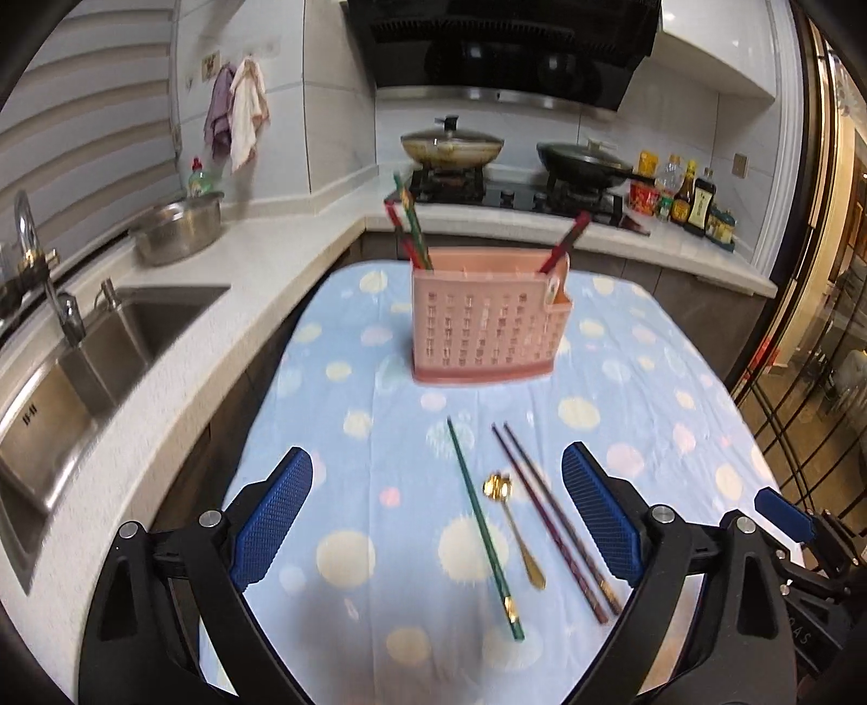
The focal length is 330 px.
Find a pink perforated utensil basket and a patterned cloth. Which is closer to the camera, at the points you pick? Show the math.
Pink perforated utensil basket: at (489, 319), depth: about 34.8 cm
Patterned cloth: at (374, 601), depth: about 20.8 cm
Comparison: 20.8 < 34.8
Closer: patterned cloth
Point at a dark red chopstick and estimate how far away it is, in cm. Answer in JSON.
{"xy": [582, 221], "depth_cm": 28.5}
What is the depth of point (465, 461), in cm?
31.7
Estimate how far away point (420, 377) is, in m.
0.399
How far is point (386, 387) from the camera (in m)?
0.390
